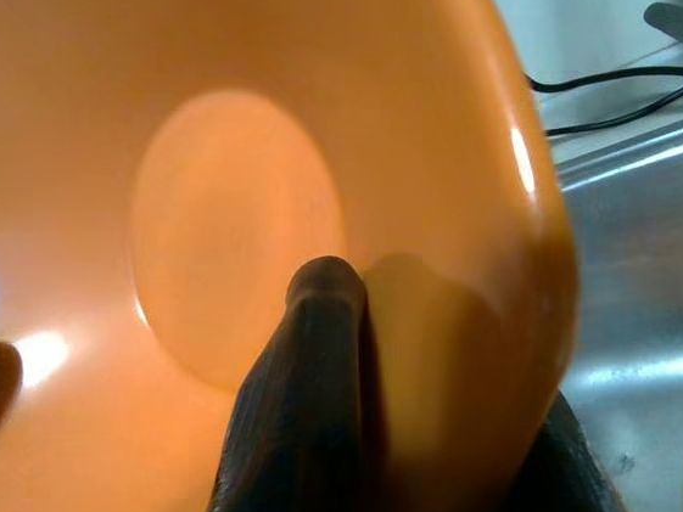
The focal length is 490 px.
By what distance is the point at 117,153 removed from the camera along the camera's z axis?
0.150 metres

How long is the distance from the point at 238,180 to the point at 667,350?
37.1cm

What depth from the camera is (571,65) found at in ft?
1.302

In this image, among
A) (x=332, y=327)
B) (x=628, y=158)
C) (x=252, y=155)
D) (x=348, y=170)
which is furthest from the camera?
(x=628, y=158)

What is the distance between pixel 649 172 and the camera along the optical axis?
0.320 meters

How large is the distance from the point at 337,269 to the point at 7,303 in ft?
0.444

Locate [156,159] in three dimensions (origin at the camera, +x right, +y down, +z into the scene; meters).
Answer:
(-0.056, -0.030, 0.147)

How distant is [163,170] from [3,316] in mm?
77

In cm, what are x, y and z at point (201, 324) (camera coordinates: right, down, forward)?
(-4.1, 2.0, 14.1)

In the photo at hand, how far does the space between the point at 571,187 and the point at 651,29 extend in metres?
0.150

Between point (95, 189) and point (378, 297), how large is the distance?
0.113 meters

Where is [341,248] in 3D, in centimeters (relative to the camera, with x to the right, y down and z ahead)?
(0.0, -0.2, 11.0)

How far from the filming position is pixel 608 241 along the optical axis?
349 mm

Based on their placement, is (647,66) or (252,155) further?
(647,66)

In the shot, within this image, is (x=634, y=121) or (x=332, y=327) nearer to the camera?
(x=332, y=327)

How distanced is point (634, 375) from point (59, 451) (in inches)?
15.05

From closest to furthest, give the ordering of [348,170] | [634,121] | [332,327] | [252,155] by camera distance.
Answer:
[332,327]
[348,170]
[252,155]
[634,121]

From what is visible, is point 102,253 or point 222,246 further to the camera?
point 102,253

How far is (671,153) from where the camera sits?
312mm

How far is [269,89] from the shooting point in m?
0.117

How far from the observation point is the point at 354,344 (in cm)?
6.8

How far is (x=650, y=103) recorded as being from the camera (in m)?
0.368

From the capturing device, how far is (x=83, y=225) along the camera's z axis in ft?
0.520
